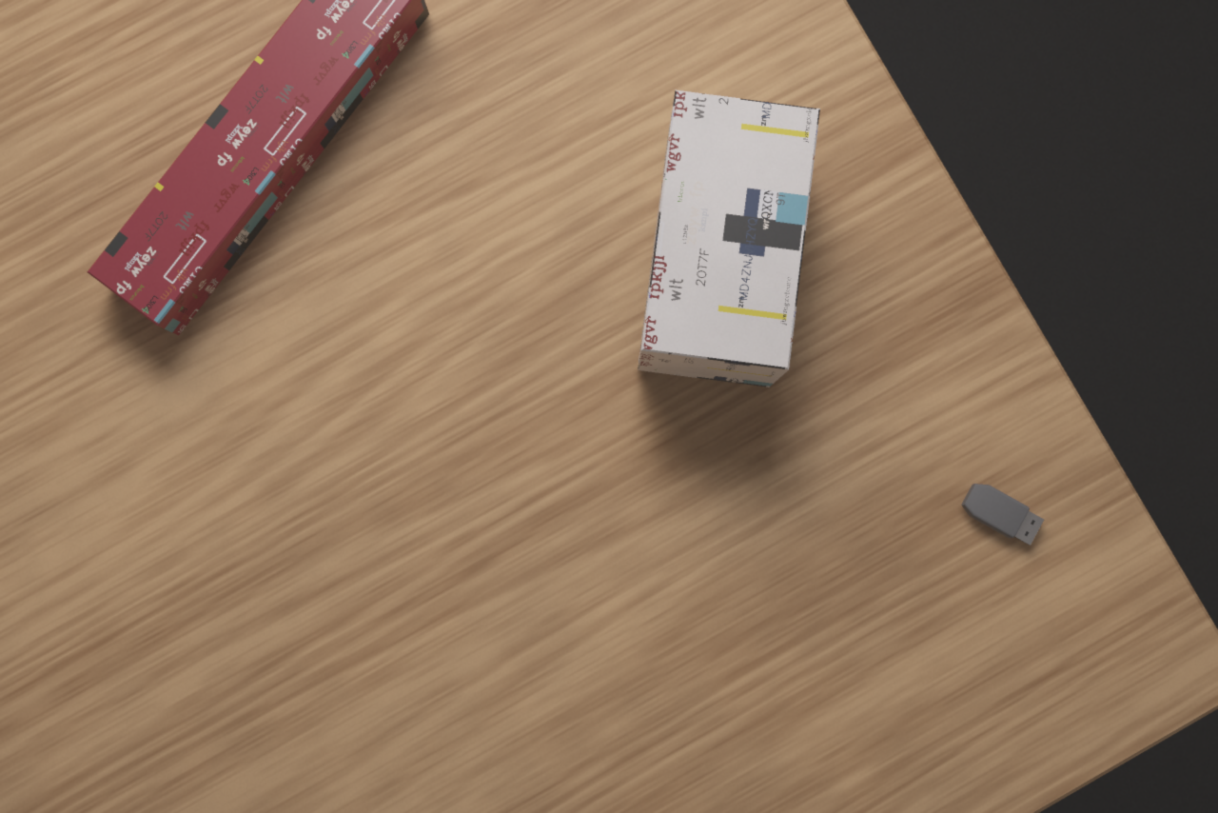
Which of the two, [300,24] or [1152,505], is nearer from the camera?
[300,24]

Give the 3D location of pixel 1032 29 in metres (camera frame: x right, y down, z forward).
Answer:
(0.487, -0.434, 1.647)

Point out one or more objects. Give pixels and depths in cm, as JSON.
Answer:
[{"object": "box", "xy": [729, 239], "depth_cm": 62.2}]

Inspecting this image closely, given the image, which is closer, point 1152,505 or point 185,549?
point 185,549

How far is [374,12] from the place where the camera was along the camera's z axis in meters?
0.673

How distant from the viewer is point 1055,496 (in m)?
0.688

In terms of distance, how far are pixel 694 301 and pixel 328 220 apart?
197 mm

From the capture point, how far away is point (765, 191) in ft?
2.045

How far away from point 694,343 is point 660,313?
0.063 feet

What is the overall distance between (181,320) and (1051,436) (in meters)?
0.421

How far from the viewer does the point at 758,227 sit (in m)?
0.622

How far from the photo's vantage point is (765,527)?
2.253 ft

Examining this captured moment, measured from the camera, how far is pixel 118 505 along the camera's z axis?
0.687 m

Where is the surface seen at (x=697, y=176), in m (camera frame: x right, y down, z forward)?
(0.038, -0.100, 0.624)

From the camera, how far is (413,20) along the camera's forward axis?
2.275ft

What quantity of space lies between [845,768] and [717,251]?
0.830ft

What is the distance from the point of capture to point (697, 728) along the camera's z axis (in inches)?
26.71
